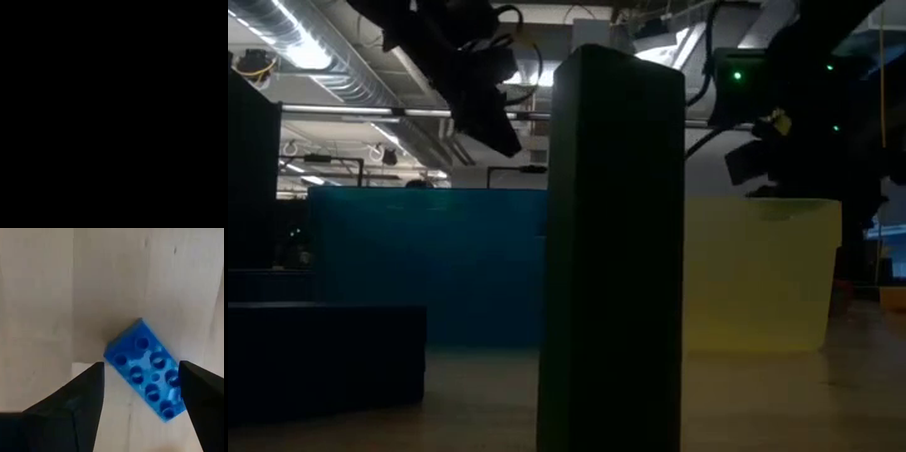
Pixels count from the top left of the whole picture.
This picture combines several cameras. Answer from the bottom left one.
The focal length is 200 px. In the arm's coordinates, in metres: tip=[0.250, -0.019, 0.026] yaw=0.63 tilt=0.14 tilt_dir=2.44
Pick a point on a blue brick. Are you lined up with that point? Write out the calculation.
Blue brick: at (154, 385)
Spot straight below the gripper: (139, 366)
Gap right in the picture ≈ 0.009 m
Gap up in the picture ≈ -0.013 m
Picture right, in the arm's axes = (cos(yaw), sin(yaw)) = (cos(0.63), sin(0.63)) = (0.808, 0.589)
Picture up, in the arm's axes = (-sin(yaw), cos(yaw)) = (-0.589, 0.808)
Move = gap right × picture right + gap up × picture up = 0.009 × (0.808, 0.589) + (-0.013) × (-0.589, 0.808) = (0.015, -0.005) m
Target = tip + move = (0.250, -0.019) + (0.015, -0.005) = (0.265, -0.024) m
Length of the move = √(0.015² + (-0.005)²) = 0.016 m
Lined up (within 0.02 m)? 0.016 < 0.02, so yes
